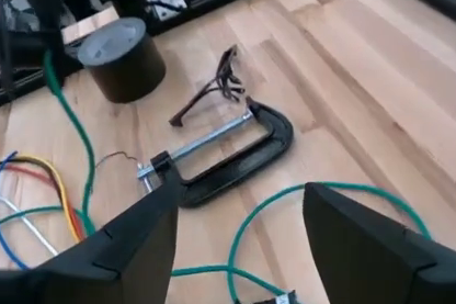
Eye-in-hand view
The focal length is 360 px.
Would a rightward motion of the gripper carry it toward the black round spool near (120, 57)?
1. Yes
2. No
2. No
Find the black round spool near (120, 57) in the image. Is the black C-clamp near (239, 166) to the right or left of it?
1. left
2. right
2. right
Does the gripper undershoot the black C-clamp near (239, 166) with its fingertips when it advances 100 mm in its pointing direction?
1. No
2. Yes
2. Yes
Picture-wise, is the black round spool near (120, 57) up or down from the black C-clamp near (239, 166)?
1. down
2. up
2. up
Advancing 290 mm: do the gripper fingertips stop short of the black round spool near (120, 57)?
1. No
2. Yes
2. Yes
